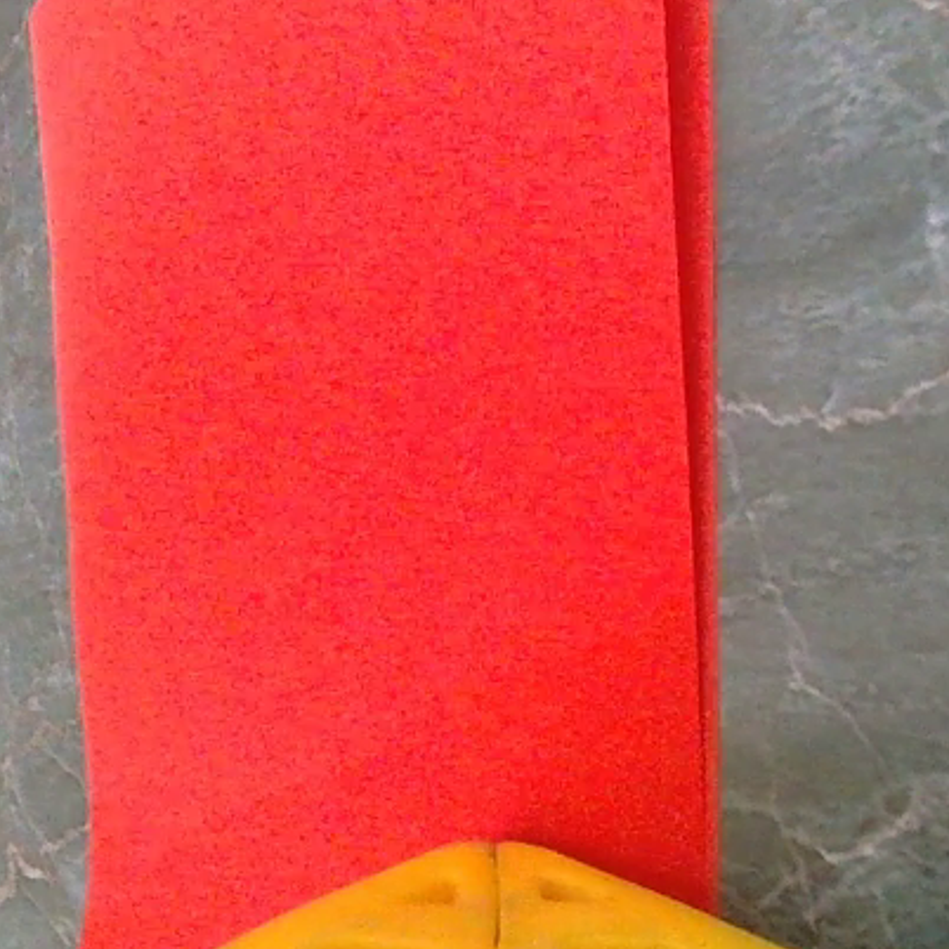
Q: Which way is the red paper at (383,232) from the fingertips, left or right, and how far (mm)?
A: Left by 13 mm.
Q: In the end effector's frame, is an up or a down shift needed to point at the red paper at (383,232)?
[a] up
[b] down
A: a
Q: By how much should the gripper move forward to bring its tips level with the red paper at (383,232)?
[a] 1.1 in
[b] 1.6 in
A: a
